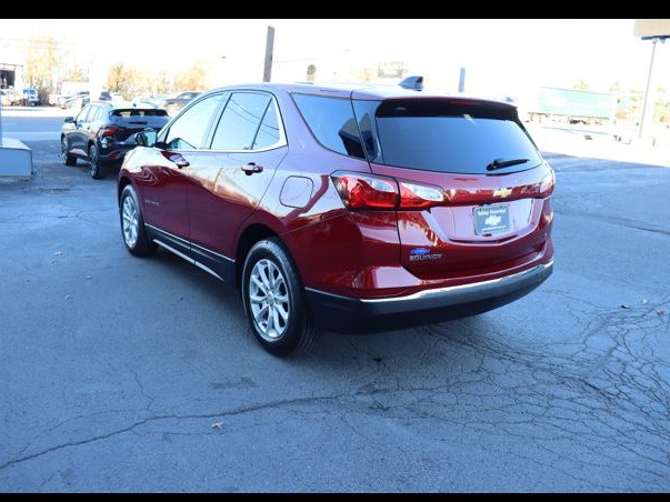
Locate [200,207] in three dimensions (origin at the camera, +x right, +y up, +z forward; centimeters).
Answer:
(-108, 35, 503)

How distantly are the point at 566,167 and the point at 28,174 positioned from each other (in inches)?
551

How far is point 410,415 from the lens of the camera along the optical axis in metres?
3.50

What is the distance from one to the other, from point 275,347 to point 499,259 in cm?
157

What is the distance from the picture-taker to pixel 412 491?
280 cm

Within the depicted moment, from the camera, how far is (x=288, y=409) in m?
3.53

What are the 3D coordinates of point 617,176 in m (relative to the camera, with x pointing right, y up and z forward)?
(7.24, 1.92, 16.03)

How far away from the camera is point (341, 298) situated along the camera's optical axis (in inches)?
142

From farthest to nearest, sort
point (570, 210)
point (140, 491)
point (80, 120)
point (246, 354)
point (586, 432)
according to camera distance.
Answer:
point (80, 120), point (570, 210), point (246, 354), point (586, 432), point (140, 491)

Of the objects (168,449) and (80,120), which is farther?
(80,120)

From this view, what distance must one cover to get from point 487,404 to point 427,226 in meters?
1.11

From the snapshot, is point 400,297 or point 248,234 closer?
point 400,297

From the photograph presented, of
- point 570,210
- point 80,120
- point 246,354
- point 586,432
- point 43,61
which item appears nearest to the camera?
point 586,432

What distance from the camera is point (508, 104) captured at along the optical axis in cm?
428

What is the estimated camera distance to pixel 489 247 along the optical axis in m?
3.79

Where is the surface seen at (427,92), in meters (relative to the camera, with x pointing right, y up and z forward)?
(0.59, 1.01, 4.00)

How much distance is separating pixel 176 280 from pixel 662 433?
13.9 feet

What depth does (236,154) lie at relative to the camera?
4.61 meters

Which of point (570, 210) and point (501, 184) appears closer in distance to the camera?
point (501, 184)

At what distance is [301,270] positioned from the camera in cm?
384

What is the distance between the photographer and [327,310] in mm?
3704

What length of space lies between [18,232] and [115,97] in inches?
1470

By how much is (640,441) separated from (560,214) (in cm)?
746
